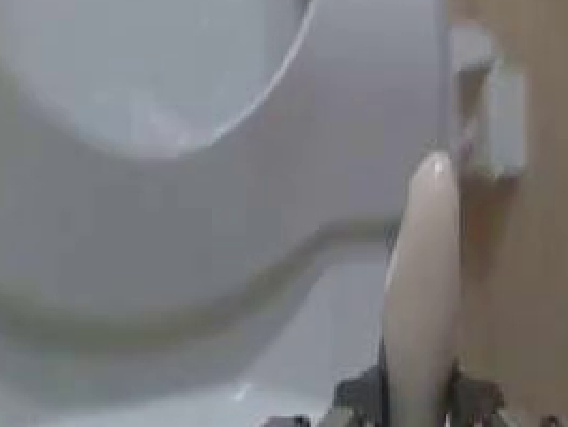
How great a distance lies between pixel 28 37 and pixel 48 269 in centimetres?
10.5

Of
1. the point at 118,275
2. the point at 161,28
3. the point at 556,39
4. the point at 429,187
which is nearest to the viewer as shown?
the point at 429,187

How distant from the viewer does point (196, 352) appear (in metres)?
0.415

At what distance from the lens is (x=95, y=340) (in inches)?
15.55

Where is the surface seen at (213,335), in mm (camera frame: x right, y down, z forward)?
(-40, 53, 416)

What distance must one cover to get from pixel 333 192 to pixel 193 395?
11.9 cm

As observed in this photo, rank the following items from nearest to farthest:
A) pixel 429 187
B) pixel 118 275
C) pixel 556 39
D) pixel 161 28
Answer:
1. pixel 429 187
2. pixel 118 275
3. pixel 161 28
4. pixel 556 39

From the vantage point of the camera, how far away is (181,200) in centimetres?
37.8

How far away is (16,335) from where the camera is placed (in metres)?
0.377

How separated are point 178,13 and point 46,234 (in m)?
0.141

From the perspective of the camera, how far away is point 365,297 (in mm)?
437

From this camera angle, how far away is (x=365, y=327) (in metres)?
0.436

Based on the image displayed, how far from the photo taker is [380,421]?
180 mm

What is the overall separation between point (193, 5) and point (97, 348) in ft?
0.547

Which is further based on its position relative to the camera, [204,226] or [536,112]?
[536,112]

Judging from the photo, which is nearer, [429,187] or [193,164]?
[429,187]

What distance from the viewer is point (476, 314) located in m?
0.843

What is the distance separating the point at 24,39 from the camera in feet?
1.324

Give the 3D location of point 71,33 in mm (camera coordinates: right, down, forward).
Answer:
(-120, -78, 417)

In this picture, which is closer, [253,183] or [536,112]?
[253,183]

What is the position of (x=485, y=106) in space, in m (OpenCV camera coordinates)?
(0.227, -0.091, 0.760)

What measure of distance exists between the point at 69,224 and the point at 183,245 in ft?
0.187

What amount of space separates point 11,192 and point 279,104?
5.51 inches
